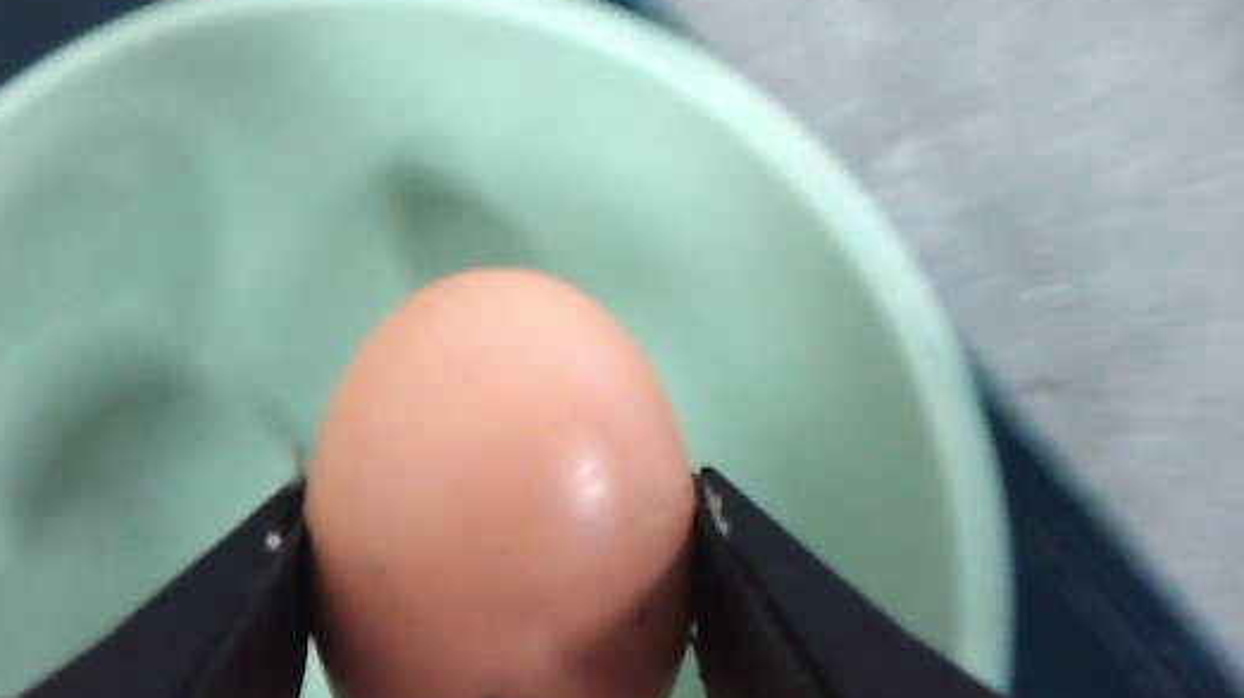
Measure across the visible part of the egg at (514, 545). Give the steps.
Real size ≈ 3.7 cm
Endpoints: (313, 545), (689, 545)
Size in the image = 689 − 313 = 376 px
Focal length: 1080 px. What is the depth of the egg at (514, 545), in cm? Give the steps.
Depth = focal length × real size ÷ size in the image = 1080 × 3.7 ÷ 376 = 10.6 cm
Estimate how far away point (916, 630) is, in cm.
12.5
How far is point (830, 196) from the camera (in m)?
0.134
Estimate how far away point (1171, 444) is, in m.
0.194
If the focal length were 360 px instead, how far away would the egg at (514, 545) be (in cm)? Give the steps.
Depth = focal length × real size ÷ size in the image = 360 × 3.7 ÷ 376 = 3.5 cm
